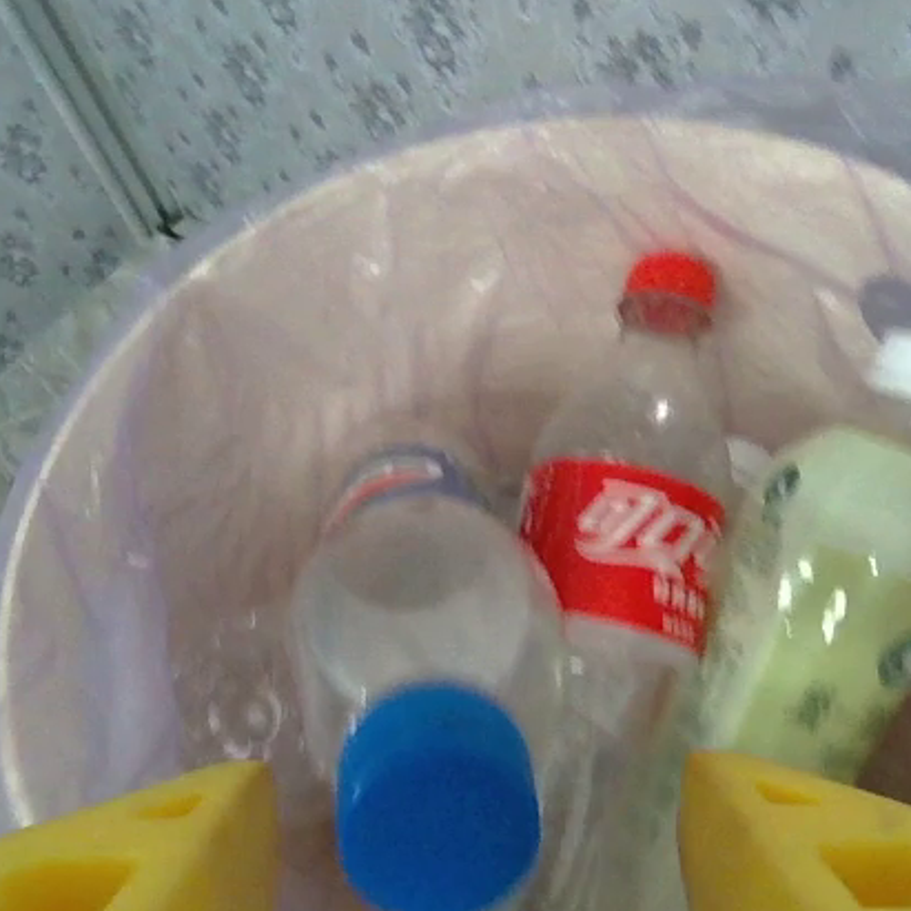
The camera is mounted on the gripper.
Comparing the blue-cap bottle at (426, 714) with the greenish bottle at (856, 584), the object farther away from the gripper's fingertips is the greenish bottle.
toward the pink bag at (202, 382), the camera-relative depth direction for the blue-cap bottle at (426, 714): farther
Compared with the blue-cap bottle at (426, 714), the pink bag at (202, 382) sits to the left in the photo.
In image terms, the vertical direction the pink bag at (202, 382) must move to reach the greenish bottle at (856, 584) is down.
